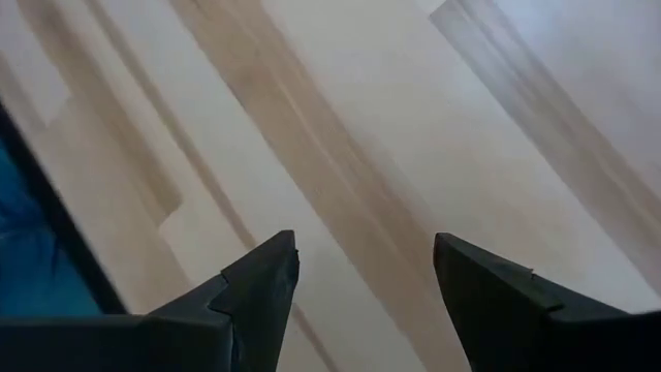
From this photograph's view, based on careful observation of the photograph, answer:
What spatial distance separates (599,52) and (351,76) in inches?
3.57

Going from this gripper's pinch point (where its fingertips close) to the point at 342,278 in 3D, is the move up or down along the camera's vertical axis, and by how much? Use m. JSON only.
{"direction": "down", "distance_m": 0.024}

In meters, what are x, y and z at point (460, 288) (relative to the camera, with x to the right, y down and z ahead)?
(0.031, 0.026, 0.086)

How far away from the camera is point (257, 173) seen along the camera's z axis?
0.17 metres

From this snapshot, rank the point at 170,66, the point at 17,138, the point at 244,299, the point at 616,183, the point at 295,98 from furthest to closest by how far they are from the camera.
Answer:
the point at 17,138, the point at 170,66, the point at 295,98, the point at 616,183, the point at 244,299

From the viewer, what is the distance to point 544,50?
0.397 ft

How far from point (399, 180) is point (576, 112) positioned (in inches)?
2.72

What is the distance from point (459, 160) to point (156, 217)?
169 mm

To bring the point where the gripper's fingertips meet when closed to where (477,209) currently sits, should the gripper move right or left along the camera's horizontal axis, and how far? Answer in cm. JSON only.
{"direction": "right", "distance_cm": 4.6}

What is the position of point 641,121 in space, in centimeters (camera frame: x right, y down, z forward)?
(10.4, -2.3, 11.4)

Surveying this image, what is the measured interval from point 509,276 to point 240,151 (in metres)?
0.14

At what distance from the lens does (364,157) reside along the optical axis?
0.15m

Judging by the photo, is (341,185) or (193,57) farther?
(193,57)

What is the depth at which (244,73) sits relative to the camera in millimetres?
165

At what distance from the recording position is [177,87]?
7.07 inches

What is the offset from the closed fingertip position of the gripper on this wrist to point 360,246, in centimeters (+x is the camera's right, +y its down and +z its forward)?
(0.0, 0.8, 4.4)

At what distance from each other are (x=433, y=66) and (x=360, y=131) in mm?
39

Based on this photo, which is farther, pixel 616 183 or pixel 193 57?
pixel 193 57

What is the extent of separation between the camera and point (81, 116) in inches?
8.15

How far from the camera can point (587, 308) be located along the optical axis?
2.26 inches

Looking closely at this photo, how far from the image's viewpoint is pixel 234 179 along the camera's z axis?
0.17 meters

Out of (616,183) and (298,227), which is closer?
(616,183)

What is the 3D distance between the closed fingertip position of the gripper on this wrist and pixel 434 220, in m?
0.04

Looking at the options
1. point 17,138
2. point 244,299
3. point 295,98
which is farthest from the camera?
point 17,138

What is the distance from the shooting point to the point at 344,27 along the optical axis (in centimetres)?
14.5

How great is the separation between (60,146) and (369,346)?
0.23 metres

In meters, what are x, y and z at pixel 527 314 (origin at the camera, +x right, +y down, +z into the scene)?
(0.034, 0.023, 0.060)
